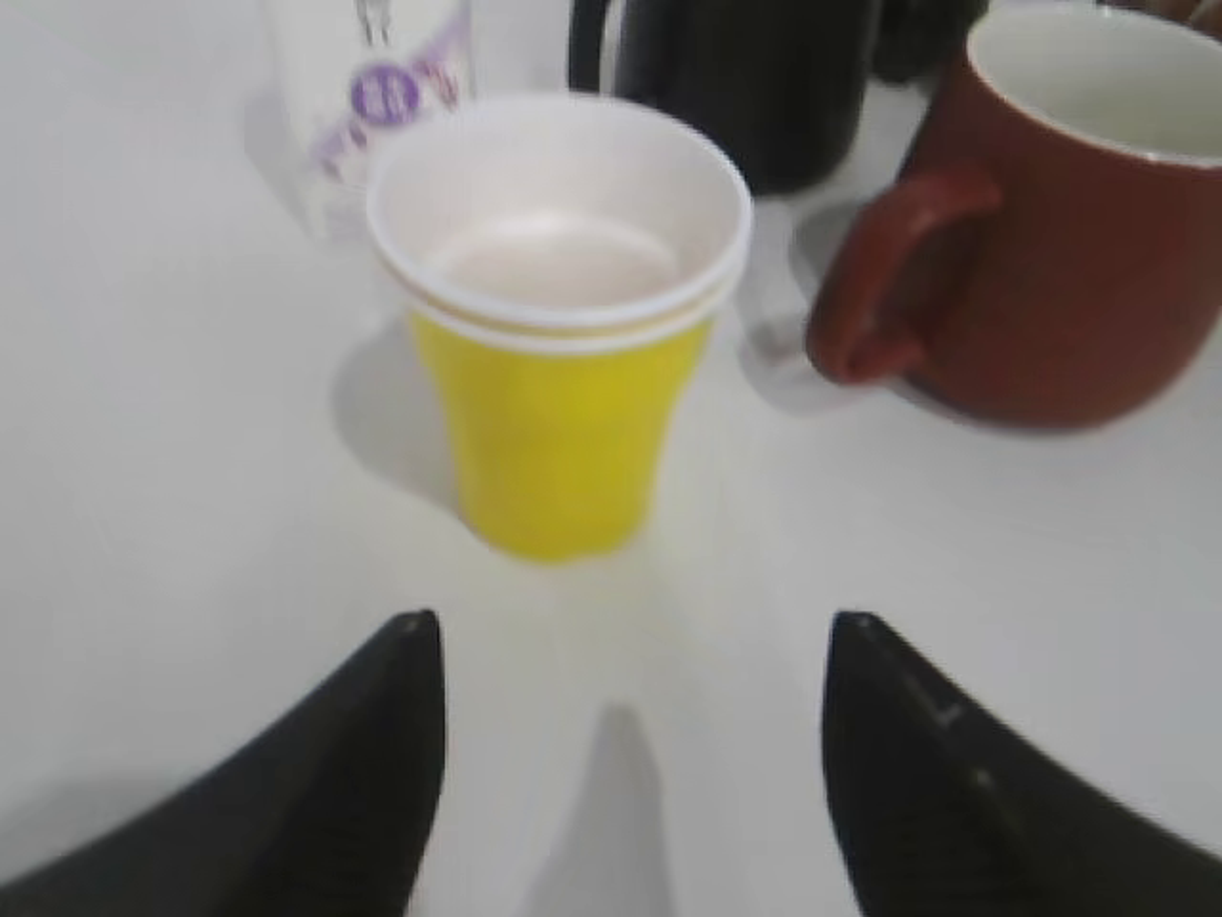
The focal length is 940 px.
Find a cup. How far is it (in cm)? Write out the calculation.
Location: (562, 237)
Endpoints: (522, 99), (650, 491)
Apparent span = sqrt((650 - 522)^2 + (491 - 99)^2) = 412 px
Actual span: about 8.9 cm
Depth = focal length * actual span / apparent span = 940 * 8.9 / 412 = 20.3 cm
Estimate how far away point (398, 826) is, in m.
0.098
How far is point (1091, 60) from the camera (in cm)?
25.1
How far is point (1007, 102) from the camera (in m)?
0.211
